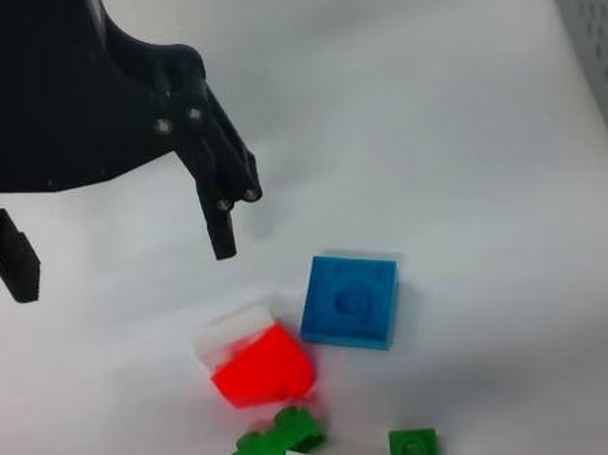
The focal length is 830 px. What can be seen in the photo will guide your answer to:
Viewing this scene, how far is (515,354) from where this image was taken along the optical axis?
28.8 centimetres

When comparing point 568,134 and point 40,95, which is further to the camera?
point 568,134

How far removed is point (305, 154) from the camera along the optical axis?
343 mm

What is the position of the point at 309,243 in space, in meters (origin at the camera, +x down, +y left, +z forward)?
(0.006, -0.002, 0.324)

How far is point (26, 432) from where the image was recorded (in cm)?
31.6

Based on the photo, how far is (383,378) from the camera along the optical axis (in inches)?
11.58

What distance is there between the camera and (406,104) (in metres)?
0.342

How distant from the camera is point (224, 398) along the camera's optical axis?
29.4 cm

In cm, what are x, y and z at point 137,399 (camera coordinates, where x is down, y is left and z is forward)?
(6.4, 6.2, 31.2)

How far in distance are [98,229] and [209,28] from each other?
10.9cm

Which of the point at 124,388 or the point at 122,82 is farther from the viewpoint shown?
the point at 124,388

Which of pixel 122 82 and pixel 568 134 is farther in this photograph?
pixel 568 134

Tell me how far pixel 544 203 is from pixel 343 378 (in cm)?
9.8

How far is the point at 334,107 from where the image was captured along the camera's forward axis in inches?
13.75

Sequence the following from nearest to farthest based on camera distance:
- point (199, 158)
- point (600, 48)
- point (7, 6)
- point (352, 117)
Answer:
1. point (7, 6)
2. point (199, 158)
3. point (600, 48)
4. point (352, 117)

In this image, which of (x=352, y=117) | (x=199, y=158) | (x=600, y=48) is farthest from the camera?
(x=352, y=117)

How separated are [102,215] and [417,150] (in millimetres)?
135

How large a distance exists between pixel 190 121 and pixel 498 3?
7.21 inches

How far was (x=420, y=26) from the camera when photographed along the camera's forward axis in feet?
1.173

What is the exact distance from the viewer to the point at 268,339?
0.296 metres

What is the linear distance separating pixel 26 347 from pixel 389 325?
147 millimetres

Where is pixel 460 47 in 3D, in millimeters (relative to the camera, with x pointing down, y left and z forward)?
(-76, -65, 348)

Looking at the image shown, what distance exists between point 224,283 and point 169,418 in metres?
0.055
